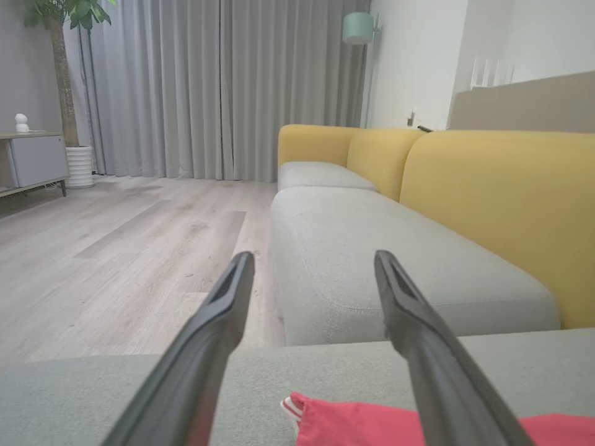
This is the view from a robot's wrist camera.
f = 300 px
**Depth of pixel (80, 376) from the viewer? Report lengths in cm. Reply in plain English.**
In this image, the depth of pixel (80, 376) is roughly 32.7 centimeters.

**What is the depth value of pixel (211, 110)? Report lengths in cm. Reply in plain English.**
Measured from the camera, pixel (211, 110) is 334.7 centimeters away.

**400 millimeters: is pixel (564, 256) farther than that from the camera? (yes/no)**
Yes.

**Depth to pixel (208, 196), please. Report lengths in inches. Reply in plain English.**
The camera sees pixel (208, 196) at a depth of 107.6 inches.

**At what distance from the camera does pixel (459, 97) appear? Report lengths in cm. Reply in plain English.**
The camera is separated from pixel (459, 97) by 161.4 centimeters.

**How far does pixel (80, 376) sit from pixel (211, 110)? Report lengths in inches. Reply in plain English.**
The direct distance between pixel (211, 110) and pixel (80, 376) works out to 133.6 inches.

